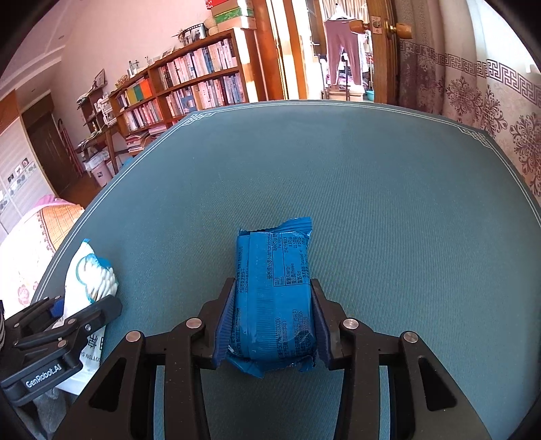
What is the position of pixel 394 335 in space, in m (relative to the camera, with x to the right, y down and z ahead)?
(0.072, 0.062, 0.095)

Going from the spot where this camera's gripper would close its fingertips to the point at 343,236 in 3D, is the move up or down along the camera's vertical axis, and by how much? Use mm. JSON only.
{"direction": "up", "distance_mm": 31}

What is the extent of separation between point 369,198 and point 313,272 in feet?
0.290

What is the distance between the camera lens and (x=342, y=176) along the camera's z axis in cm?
19.4

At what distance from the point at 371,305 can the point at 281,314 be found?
0.059 meters

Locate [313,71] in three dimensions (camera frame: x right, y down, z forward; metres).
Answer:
(0.534, -2.020, 2.072)

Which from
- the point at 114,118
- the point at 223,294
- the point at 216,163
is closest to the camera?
the point at 223,294

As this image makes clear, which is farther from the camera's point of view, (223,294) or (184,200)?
(184,200)

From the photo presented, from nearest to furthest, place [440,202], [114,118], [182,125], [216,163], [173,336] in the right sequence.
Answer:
[173,336], [440,202], [216,163], [182,125], [114,118]

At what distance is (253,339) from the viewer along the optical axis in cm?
8.7

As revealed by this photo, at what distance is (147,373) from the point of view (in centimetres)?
5.4

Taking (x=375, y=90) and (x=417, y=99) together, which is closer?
(x=375, y=90)

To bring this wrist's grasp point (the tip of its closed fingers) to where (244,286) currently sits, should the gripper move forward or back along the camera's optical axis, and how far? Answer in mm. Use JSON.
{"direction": "back", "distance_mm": 23}

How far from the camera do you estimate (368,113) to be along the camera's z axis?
0.298 metres

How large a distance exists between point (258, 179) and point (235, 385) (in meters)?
0.185

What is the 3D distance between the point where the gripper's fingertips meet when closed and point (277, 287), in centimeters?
2.7

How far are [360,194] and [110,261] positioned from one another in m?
0.264

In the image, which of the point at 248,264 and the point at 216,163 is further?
the point at 216,163

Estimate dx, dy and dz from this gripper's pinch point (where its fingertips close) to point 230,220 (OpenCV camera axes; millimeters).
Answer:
(-37, -44, 50)

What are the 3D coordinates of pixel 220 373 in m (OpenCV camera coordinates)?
(-0.030, 0.084, 0.098)

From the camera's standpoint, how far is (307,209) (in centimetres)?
17.3

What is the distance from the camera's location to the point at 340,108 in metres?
0.323

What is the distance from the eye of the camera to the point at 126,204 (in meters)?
0.241

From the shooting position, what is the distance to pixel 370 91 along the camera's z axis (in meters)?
2.613

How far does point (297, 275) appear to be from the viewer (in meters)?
0.108

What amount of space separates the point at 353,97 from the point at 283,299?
3.236 meters
